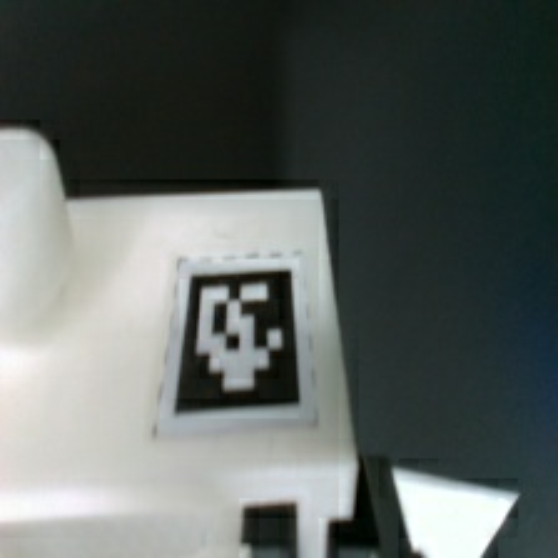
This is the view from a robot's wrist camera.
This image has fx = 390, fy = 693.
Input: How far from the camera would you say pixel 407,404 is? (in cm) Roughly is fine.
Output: About 17 cm
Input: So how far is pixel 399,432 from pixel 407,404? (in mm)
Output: About 10 mm
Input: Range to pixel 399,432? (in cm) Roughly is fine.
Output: About 18 cm
